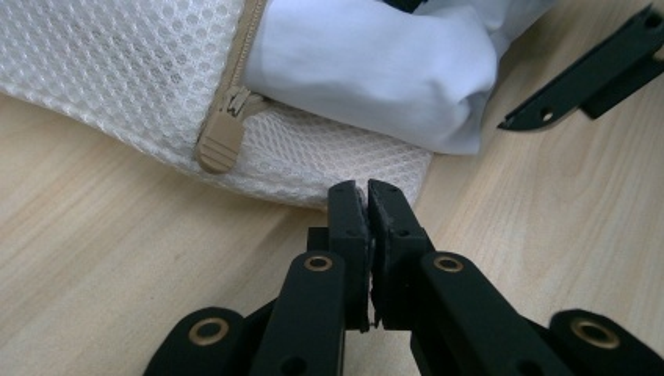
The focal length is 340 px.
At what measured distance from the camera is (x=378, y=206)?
0.084 m

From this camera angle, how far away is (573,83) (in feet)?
0.310

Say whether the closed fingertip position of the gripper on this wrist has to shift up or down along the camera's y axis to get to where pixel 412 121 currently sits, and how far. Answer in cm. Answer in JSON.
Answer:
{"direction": "up", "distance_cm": 2.9}

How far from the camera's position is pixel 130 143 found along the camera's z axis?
89 millimetres

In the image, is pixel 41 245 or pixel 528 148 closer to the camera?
pixel 41 245

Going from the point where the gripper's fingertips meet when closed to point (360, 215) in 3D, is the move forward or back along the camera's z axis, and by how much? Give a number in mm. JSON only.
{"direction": "back", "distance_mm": 33}

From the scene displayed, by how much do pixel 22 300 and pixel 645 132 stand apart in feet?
0.824

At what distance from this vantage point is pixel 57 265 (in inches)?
4.04

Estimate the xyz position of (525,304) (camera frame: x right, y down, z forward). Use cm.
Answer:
(6.7, 4.0, 11.7)

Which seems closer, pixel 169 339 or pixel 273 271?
pixel 169 339

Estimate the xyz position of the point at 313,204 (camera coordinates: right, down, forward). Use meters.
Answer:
(-0.005, 0.005, 0.100)

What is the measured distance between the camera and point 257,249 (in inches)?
4.43

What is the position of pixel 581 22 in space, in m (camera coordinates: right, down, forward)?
(0.138, -0.091, 0.186)

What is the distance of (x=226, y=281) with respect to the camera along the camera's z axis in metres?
0.107

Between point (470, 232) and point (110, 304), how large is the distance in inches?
4.77

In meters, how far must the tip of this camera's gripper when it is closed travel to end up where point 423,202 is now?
0.028

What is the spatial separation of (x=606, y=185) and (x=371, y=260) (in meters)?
0.125

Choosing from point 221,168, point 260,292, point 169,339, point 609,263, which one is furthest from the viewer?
point 609,263

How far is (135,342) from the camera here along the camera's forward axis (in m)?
0.097

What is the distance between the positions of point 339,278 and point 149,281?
0.237ft

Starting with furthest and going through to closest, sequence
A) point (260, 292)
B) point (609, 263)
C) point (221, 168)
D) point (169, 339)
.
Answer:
1. point (609, 263)
2. point (260, 292)
3. point (221, 168)
4. point (169, 339)

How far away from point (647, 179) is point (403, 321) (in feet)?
0.474

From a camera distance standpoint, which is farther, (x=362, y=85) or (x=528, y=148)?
(x=528, y=148)

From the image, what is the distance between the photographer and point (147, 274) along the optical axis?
0.105 meters

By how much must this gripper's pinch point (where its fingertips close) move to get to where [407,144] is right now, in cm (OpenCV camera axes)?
(1.6, -2.2, 0.3)

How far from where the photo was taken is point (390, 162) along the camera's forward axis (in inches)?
4.46

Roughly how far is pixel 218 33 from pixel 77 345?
0.097 metres
